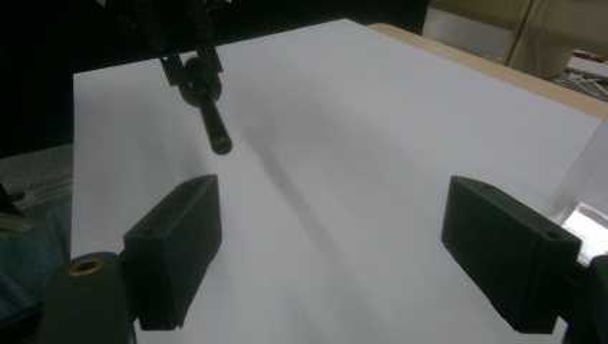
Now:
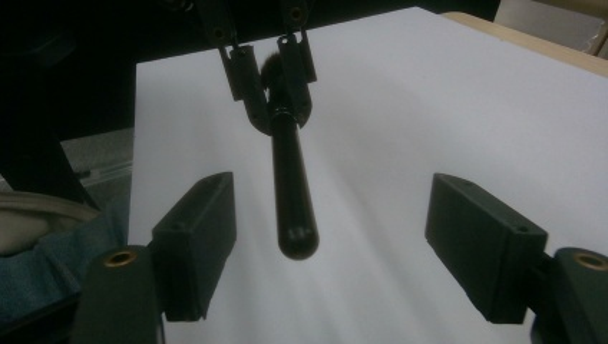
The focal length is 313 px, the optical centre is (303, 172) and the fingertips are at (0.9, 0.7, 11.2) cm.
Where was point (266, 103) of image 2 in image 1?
[191, 88]
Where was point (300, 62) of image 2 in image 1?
[214, 60]
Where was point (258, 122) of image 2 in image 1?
[189, 99]
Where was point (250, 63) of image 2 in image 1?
[178, 62]
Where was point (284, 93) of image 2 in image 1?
[202, 81]
